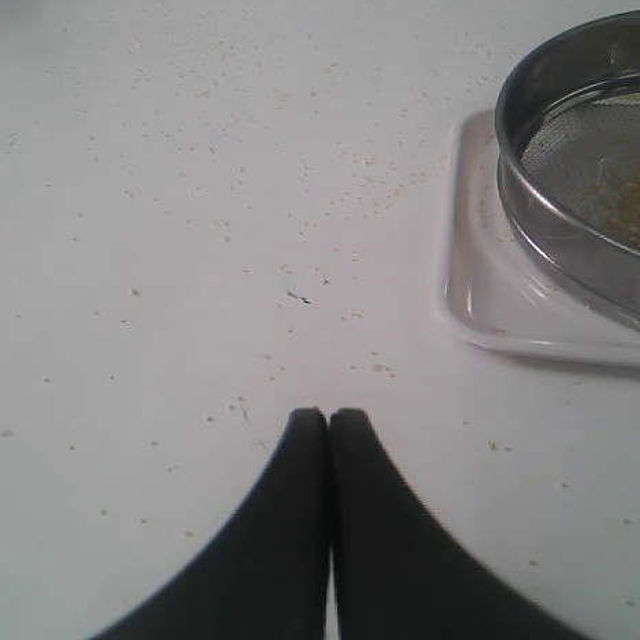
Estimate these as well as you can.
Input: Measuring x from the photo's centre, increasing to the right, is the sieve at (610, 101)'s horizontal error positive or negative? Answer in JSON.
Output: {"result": "positive"}
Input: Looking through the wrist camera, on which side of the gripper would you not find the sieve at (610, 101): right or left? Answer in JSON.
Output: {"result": "left"}
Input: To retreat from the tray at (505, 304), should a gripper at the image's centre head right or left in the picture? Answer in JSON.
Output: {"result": "left"}
